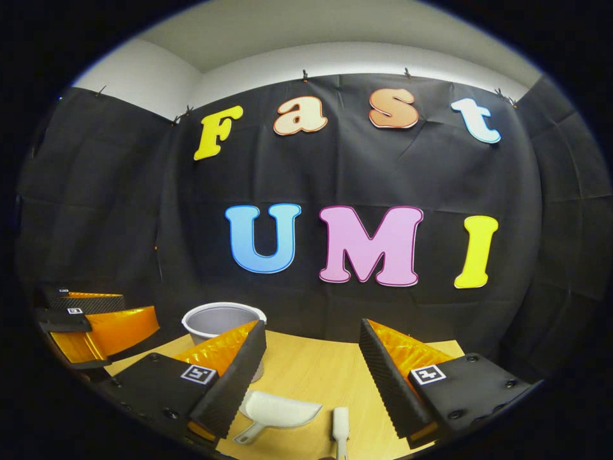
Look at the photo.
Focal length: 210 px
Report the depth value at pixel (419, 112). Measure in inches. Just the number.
26.9

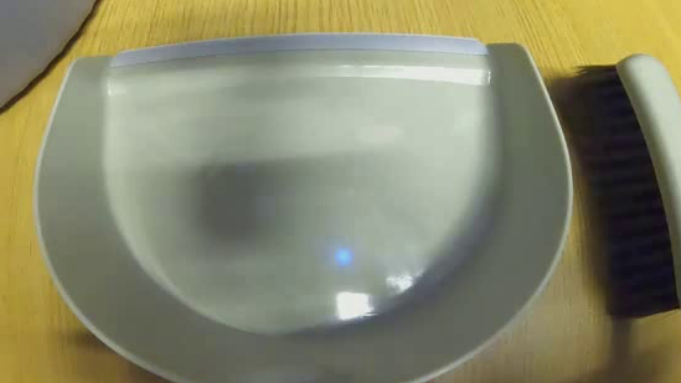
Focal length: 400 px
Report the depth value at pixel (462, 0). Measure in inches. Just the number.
7.9

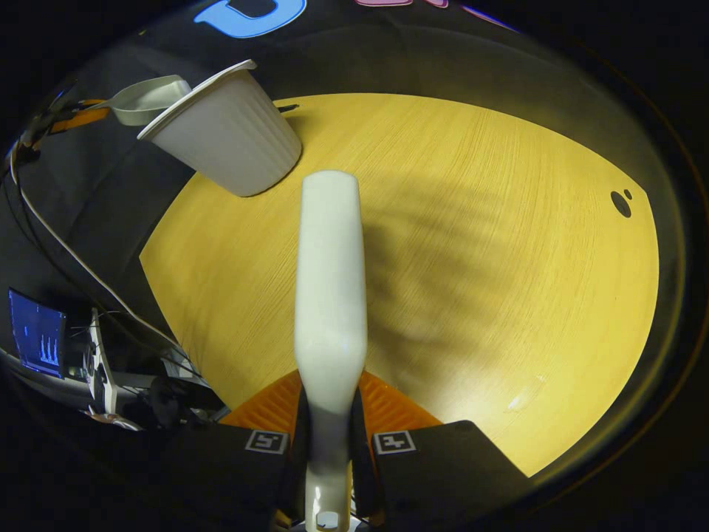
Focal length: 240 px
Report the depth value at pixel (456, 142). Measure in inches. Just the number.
13.2

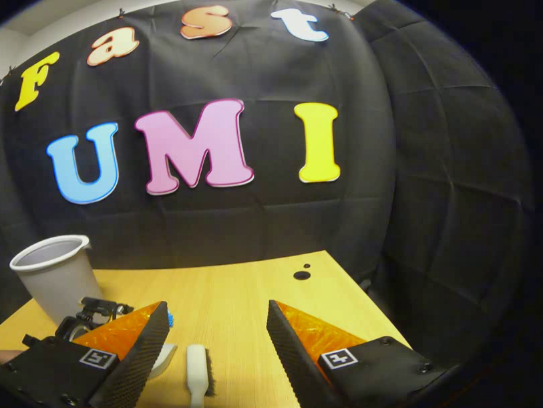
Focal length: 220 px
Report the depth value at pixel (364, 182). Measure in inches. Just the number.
34.0

